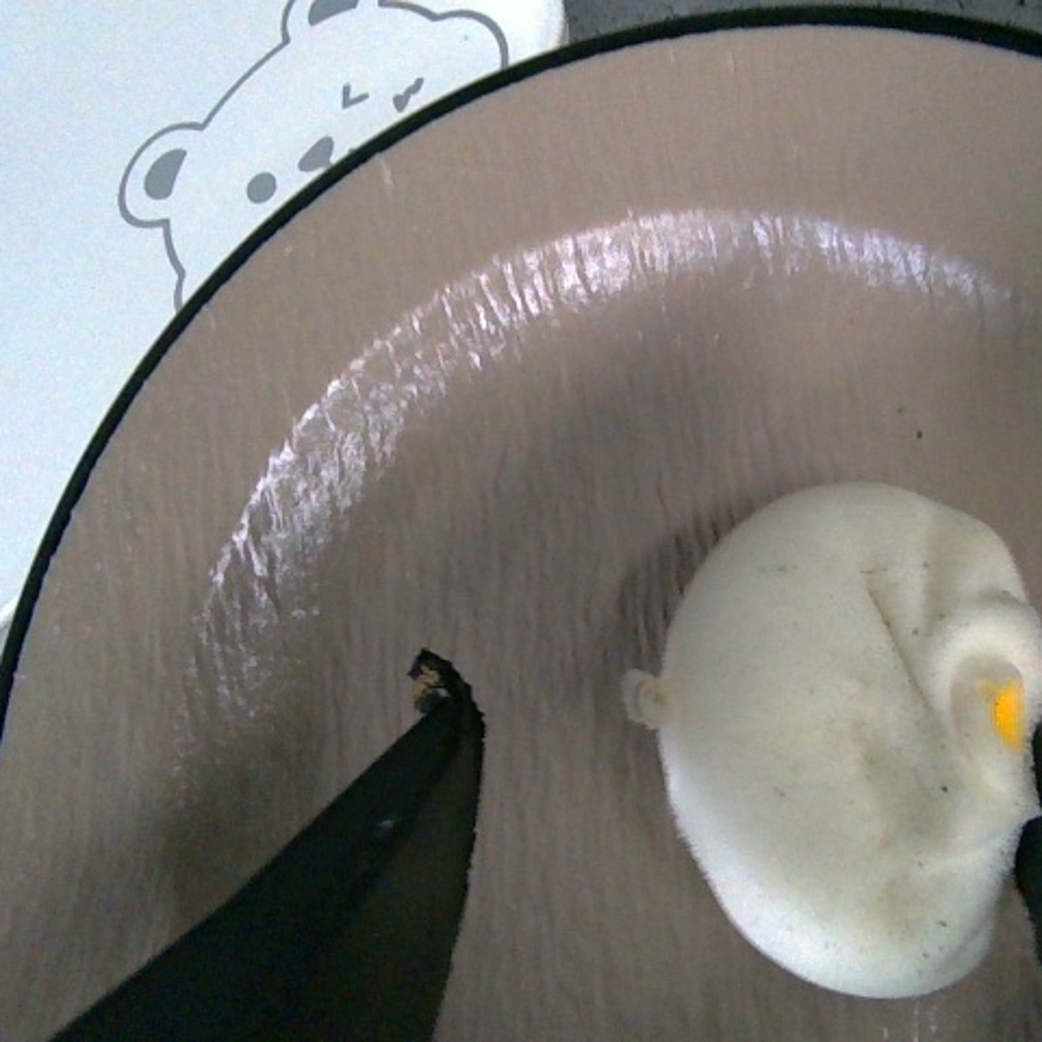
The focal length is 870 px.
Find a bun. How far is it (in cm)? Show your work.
Pixel: (854, 741)
Edge pixels: (764, 507), (966, 973)
Span in the image = sqrt((966 - 764)^2 + (973 - 507)^2) = 508 px
Physical span ≈ 5.5 cm
Depth = focal length * physical span / span in the image = 870 * 5.5 / 508 = 9.4 cm
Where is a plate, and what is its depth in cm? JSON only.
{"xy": [606, 350], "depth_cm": 15.1}
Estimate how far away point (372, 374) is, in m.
0.15
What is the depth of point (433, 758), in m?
0.08
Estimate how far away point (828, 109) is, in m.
0.13
